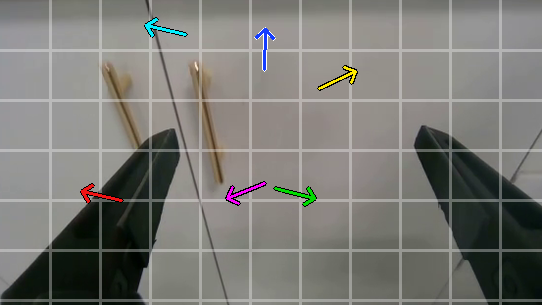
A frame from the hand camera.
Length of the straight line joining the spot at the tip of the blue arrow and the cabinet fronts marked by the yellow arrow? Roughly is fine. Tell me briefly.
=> My estimate is 10 cm.
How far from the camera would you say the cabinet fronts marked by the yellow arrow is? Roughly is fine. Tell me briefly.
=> Around 31 cm.
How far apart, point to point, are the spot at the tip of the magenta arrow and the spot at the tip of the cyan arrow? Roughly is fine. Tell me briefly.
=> About 24 cm.
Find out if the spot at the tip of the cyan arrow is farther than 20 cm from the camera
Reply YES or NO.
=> YES
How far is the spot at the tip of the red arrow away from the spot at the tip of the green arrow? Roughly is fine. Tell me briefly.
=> ~31 cm
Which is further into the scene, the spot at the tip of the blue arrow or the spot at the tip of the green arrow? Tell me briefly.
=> It would be the spot at the tip of the green arrow.
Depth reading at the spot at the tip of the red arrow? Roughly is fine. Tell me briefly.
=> Estimated at 43 cm.
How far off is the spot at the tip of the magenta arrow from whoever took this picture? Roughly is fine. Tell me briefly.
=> Somewhere near 44 cm.
